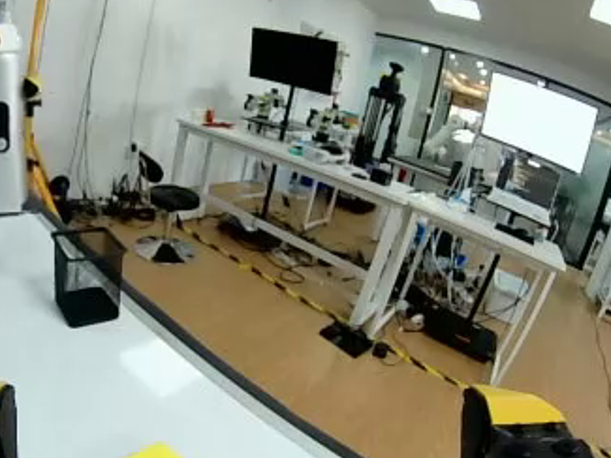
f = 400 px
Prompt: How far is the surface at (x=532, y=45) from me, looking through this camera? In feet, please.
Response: 14.5 feet.

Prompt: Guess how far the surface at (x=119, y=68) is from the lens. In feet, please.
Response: 8.0 feet.

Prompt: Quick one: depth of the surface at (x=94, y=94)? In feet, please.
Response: 7.7 feet.

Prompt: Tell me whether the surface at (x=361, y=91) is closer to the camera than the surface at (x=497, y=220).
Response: No.

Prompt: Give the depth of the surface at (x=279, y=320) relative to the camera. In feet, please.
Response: 6.5 feet.

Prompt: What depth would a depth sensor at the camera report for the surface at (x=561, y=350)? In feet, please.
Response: 7.8 feet.

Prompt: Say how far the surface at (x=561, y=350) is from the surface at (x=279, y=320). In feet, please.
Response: 7.0 feet.

